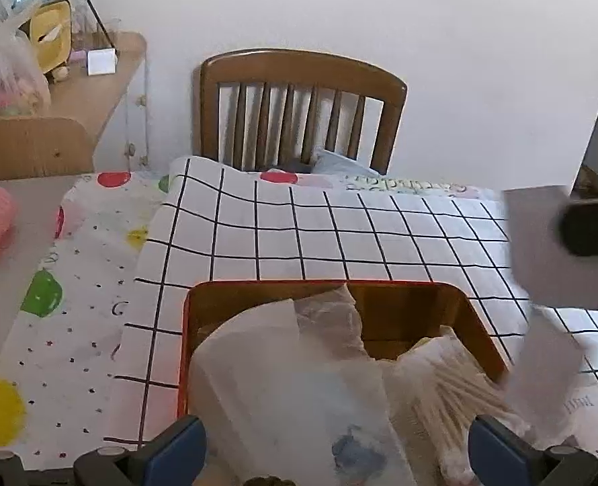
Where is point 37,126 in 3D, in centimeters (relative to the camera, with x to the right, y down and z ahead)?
(-30.6, -14.3, 52.4)

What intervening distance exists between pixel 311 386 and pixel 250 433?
4.3cm

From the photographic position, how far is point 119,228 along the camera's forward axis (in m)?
0.461

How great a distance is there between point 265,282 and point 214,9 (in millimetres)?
939

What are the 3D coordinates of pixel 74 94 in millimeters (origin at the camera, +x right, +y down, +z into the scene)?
(-362, -246, 734)

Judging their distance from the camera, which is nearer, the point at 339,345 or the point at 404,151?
the point at 339,345

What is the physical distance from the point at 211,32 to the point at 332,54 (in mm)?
280

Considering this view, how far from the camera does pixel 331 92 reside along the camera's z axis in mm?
1131

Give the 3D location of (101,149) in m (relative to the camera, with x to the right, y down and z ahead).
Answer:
(-0.264, -0.129, 0.632)

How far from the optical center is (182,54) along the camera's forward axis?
1095 mm

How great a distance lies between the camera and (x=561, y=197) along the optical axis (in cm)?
14.8

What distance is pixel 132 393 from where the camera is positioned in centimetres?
29.9

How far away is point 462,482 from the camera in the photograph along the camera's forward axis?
0.663 feet

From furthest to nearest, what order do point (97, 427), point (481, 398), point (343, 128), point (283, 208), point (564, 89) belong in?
point (564, 89)
point (343, 128)
point (283, 208)
point (97, 427)
point (481, 398)

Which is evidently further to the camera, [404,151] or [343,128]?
[404,151]

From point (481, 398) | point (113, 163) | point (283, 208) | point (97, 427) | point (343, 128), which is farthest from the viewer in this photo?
point (343, 128)

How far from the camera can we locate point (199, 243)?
0.439 m

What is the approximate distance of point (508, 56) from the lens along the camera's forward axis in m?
1.203

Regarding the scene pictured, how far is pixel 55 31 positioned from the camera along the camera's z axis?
0.770 metres

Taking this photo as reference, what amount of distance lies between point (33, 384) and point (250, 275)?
0.645 ft

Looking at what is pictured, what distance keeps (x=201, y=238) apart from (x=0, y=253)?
0.196 meters

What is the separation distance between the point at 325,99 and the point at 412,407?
0.995 m
